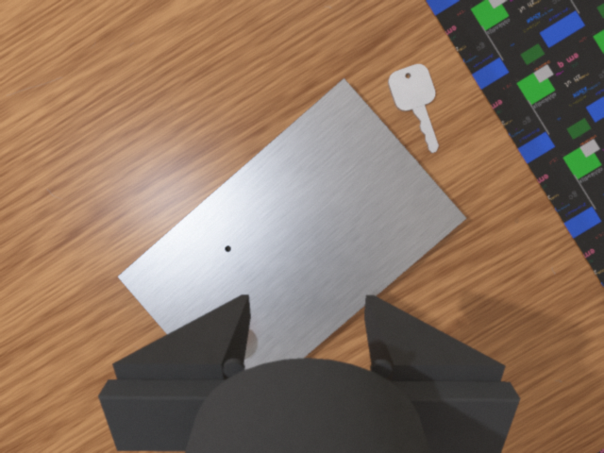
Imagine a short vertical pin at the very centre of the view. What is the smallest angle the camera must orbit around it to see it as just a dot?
1°

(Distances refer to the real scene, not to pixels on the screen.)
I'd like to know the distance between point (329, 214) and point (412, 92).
0.101 meters

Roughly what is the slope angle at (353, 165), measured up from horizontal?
0°

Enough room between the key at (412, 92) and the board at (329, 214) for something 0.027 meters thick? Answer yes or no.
No

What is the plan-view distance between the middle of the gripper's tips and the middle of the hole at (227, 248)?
0.056 meters

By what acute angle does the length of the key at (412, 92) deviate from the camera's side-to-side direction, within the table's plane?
71°

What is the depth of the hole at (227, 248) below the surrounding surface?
0.009 meters

